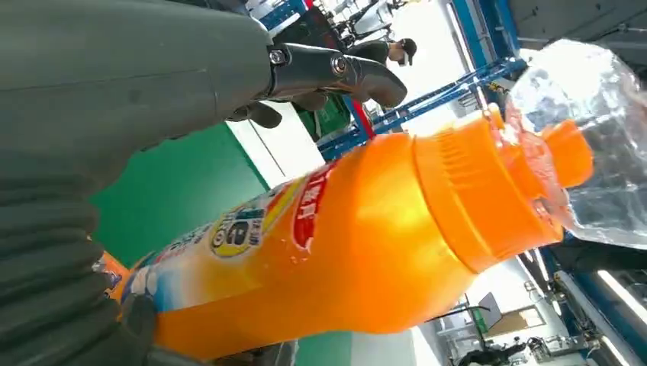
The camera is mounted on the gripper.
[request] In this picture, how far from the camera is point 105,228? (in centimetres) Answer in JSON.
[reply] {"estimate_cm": 40.7}
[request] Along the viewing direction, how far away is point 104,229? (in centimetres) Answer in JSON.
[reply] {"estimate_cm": 40.6}
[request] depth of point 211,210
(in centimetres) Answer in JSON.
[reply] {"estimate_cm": 61.1}
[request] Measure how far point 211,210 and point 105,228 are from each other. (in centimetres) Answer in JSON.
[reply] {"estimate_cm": 21.4}
